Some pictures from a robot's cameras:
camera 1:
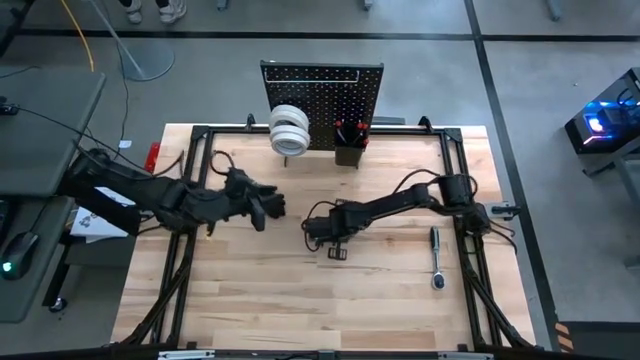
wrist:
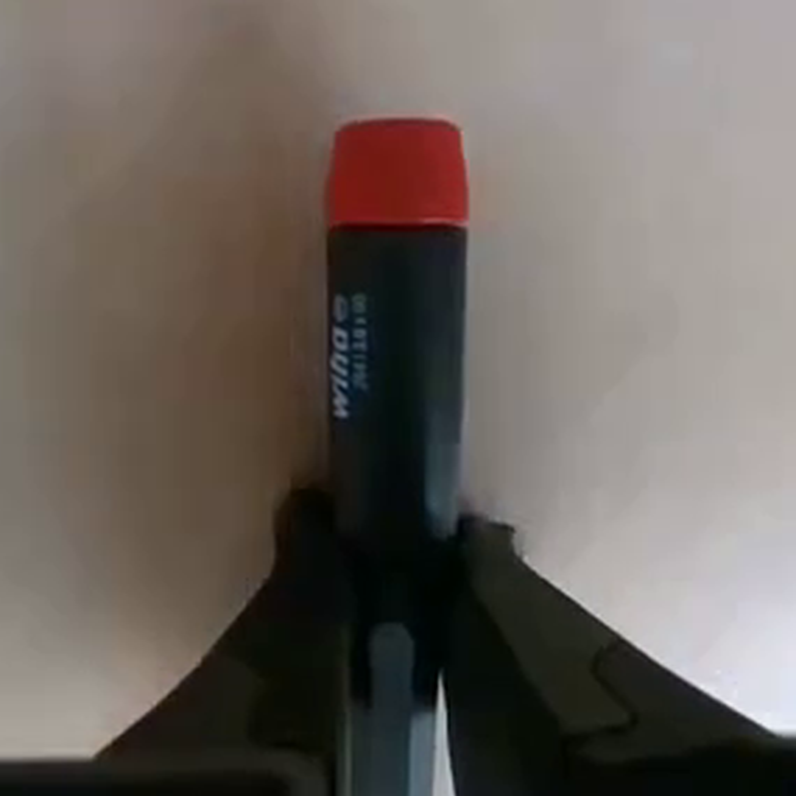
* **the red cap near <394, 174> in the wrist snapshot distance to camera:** 8.2 centimetres
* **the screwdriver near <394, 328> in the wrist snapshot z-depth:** 8.4 centimetres
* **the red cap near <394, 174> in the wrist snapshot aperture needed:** 1.2 centimetres
